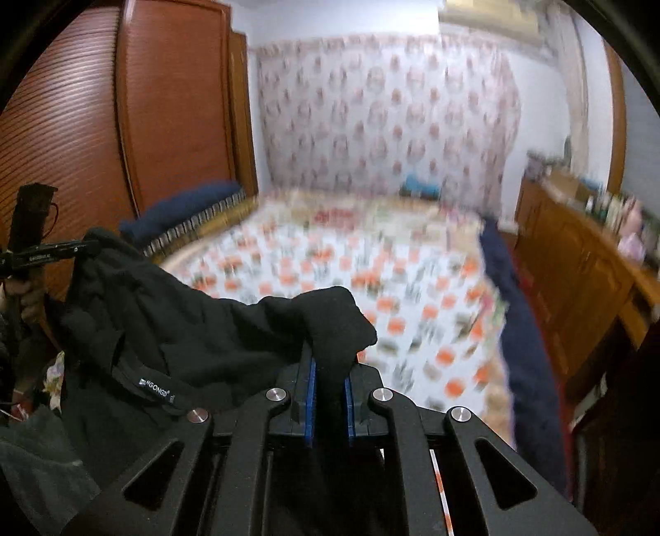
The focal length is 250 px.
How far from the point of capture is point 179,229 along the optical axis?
0.437 m

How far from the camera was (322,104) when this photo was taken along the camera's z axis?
6.131 feet

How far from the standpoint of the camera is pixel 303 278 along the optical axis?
378mm

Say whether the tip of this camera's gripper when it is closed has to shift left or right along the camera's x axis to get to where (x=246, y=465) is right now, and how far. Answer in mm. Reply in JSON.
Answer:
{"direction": "left", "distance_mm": 20}

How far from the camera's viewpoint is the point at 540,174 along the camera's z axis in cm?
128.8

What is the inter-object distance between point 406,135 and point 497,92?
2.991 ft

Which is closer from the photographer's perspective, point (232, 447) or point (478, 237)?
point (232, 447)

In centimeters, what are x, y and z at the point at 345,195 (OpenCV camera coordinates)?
(8.8, -51.8, 154.2)

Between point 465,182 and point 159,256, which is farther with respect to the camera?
point 465,182

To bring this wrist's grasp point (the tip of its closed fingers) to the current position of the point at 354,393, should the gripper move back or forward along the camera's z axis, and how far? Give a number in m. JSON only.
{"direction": "back", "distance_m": 0.051}

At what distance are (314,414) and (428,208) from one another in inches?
58.50

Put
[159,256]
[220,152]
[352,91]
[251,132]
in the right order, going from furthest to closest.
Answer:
[251,132], [352,91], [220,152], [159,256]

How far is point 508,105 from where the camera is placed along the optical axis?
1295mm

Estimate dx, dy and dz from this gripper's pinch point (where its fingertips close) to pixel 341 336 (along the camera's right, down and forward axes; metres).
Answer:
(0.003, -0.014, -0.028)

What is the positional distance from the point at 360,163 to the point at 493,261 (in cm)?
156.5

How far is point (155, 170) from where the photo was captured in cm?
90.7

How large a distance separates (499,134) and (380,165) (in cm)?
107.6

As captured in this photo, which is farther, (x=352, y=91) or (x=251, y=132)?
(x=251, y=132)

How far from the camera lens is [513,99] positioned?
124.4 cm

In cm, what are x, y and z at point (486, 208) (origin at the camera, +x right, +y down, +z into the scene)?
(130.1, -59.7, 183.2)

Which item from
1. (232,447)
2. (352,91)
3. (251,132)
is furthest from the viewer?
(251,132)

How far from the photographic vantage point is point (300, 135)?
2.096m

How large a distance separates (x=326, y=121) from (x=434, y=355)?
2244 millimetres

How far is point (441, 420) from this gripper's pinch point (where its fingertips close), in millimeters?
72

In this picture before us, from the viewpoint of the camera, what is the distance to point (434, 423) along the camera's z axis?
0.208ft

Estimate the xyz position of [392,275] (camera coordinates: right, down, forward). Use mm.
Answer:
(89, -6, 373)

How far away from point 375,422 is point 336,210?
1.352 m
